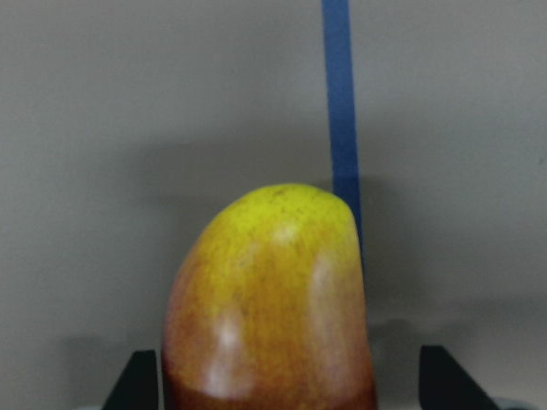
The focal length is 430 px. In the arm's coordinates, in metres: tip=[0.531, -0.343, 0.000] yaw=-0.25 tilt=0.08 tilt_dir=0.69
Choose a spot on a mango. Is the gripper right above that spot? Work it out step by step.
Mango: at (268, 295)
Spot straight below the gripper: (283, 353)
Offset right in the image: about -0.010 m
Offset up in the image: about 0.038 m
Image right, in the arm's axes = (cos(yaw), sin(yaw)) = (cos(-0.25), sin(-0.25)) = (0.969, -0.247)
Image up, in the arm's axes = (-sin(yaw), cos(yaw)) = (0.247, 0.969)
Move = offset right * image right + offset up * image up = -0.010 * (0.969, -0.247) + 0.038 * (0.247, 0.969) = (0.000, 0.039) m
New position = tip + move = (0.531, -0.343) + (0.000, 0.039) = (0.531, -0.304) m
Distance to move = sqrt(0.000^2 + 0.039^2) = 0.039 m
Lined up (within 0.02 m)? 0.039 >= 0.02, so no
